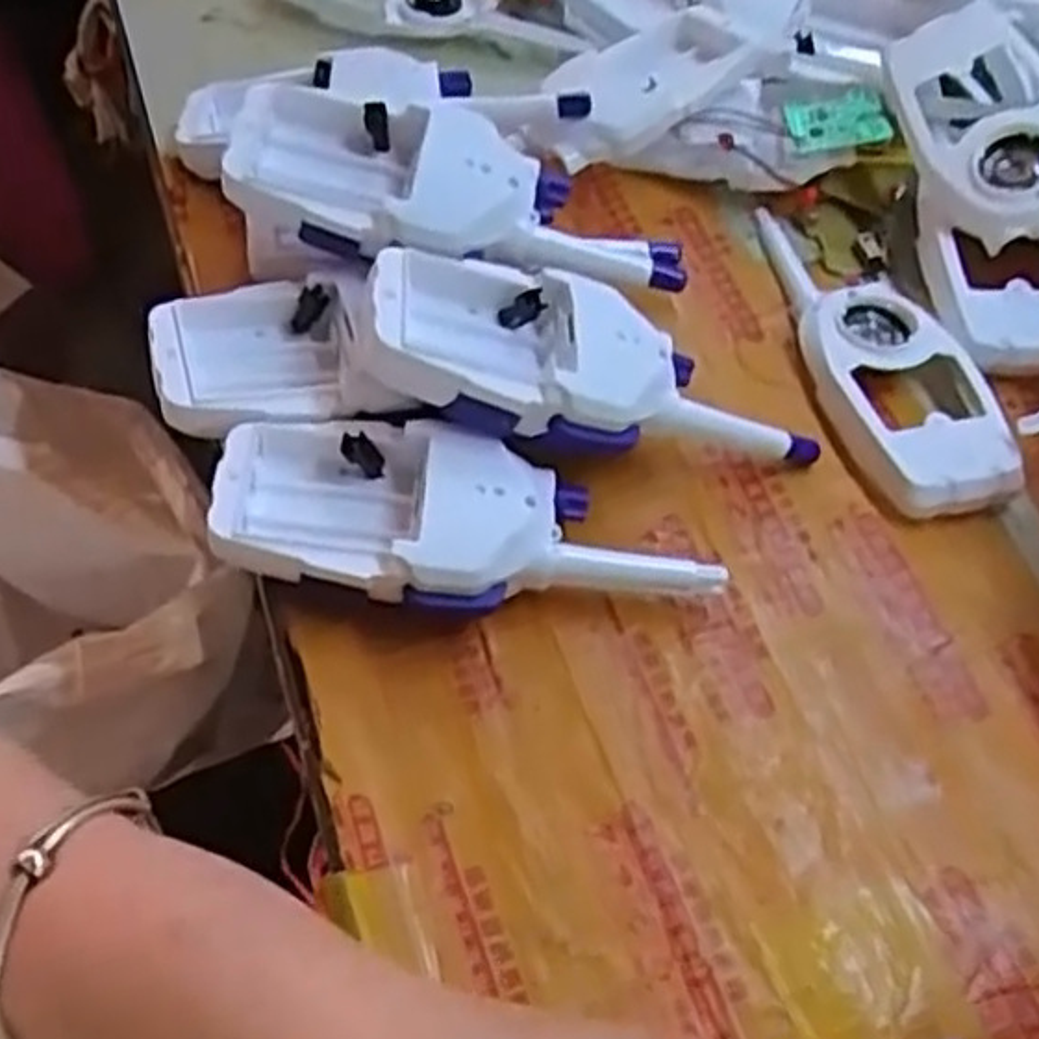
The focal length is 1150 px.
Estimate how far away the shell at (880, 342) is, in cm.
44.9
